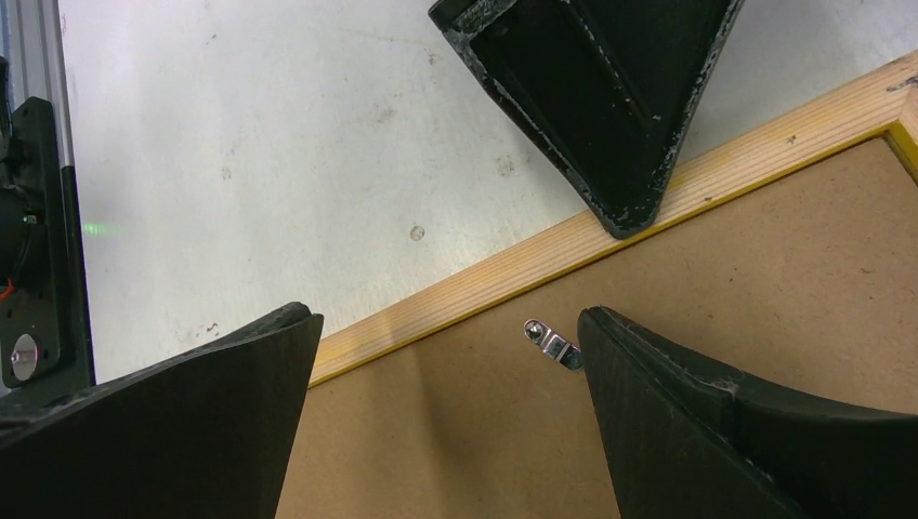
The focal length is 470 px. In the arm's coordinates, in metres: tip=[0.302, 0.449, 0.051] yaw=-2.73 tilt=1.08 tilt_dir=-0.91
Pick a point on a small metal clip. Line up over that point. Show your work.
Small metal clip: pixel (555, 346)
Going straight down, the gripper lands at: (477, 318)
Error right in the image ≈ 0.029 m
Error up in the image ≈ -0.011 m
Image right, in the arm's axes = (cos(yaw), sin(yaw)) = (cos(-2.73), sin(-2.73)) = (-0.916, -0.400)
Image up, in the arm's axes = (-sin(yaw), cos(yaw)) = (0.400, -0.916)
Move = error right × image right + error up × image up = 0.029 × (-0.916, -0.400) + (-0.011) × (0.400, -0.916) = (-0.031, -0.002) m
Goal = tip + move = (0.302, 0.449) + (-0.031, -0.002) = (0.271, 0.447) m
Distance to move = √((-0.031)² + (-0.002)²) = 0.031 m
Lined up already (within 0.02 m)? 0.031 ≥ 0.02, so no
